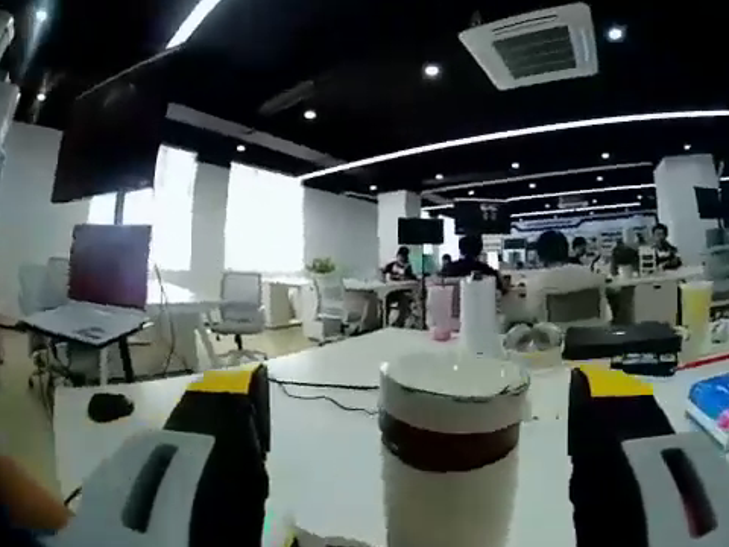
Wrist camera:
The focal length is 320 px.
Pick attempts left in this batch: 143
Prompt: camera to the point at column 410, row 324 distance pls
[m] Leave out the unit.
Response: 3.95

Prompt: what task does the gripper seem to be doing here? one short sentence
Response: It looks like it's lining up to grasp a cup on the table.

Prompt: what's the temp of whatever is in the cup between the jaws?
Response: Can't tell from a photo.

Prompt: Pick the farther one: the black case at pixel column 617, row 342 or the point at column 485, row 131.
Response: point at column 485, row 131

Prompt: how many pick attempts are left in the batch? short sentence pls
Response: There are 143 pick attempts left in the batch.

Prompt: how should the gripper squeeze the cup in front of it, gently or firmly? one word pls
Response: Gently

